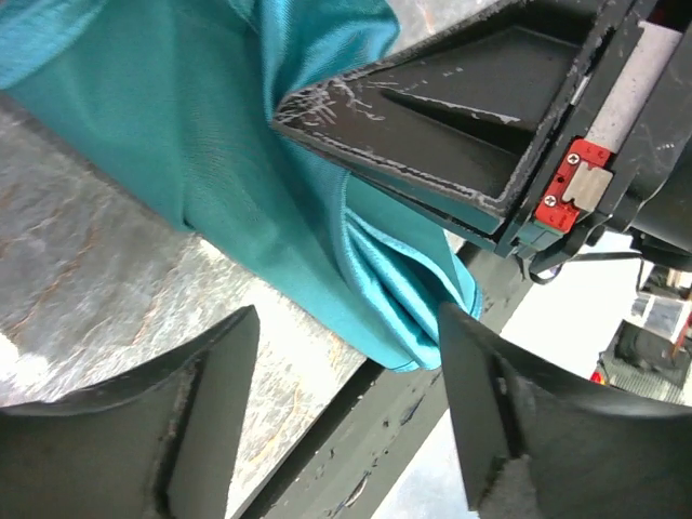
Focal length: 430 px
(1) Which one is deeper in the image, the spot at (204, 380) or the spot at (561, 30)?
Solution: The spot at (561, 30), by depth.
(2) what depth is the spot at (66, 483) at
Give it in mm.
Solution: About 54 mm from the camera.
(3) Can you tell me whether the spot at (181, 112) or the spot at (233, 377) is closer to the camera?
Solution: The spot at (233, 377) is closest.
(4) Find the real distance, not the image one, between the spot at (181, 112) and the spot at (561, 30). Give it in mm.
Solution: Approximately 119 mm.
(5) the depth at the spot at (370, 247) in mm?
Solution: It's roughly 197 mm from the lens.
